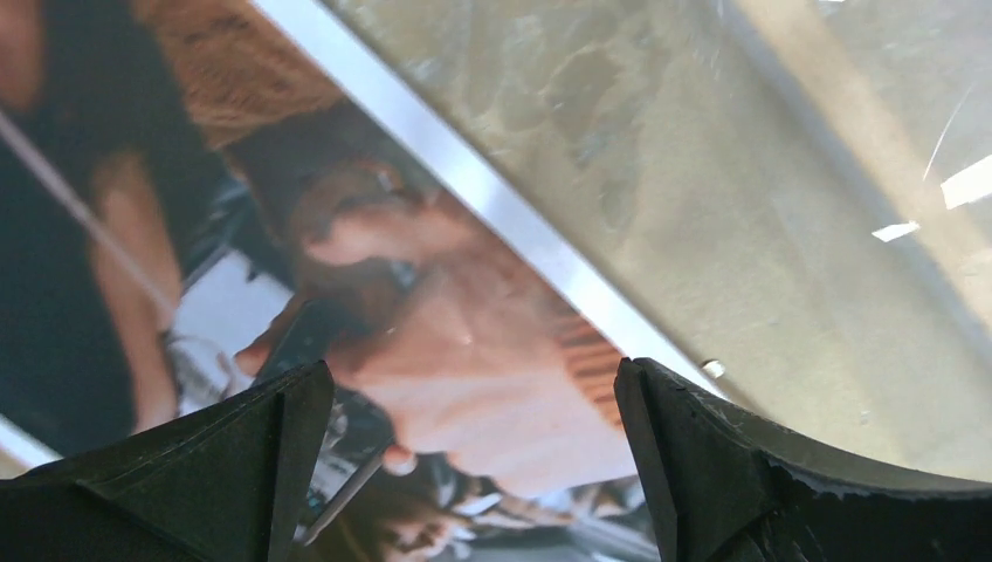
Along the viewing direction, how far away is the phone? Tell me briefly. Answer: Around 9 in.
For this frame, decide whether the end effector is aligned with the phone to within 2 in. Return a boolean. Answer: False
